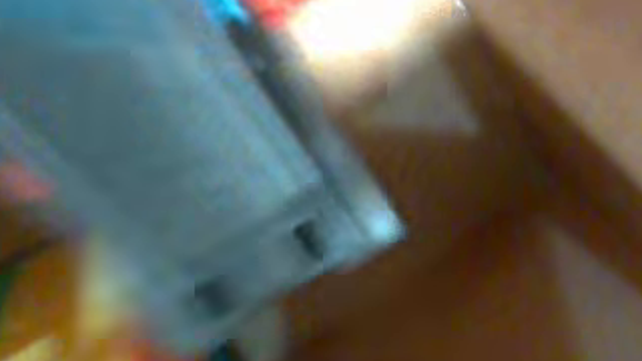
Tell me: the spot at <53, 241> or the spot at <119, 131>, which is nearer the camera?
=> Of the spot at <119, 131> and the spot at <53, 241>, the one nearer the lens is the spot at <119, 131>.
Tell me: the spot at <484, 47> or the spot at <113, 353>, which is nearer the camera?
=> Of the spot at <113, 353> and the spot at <484, 47>, the one nearer the lens is the spot at <113, 353>.
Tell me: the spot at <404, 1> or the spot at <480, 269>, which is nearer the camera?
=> Of the spot at <480, 269> and the spot at <404, 1>, the one nearer the lens is the spot at <404, 1>.
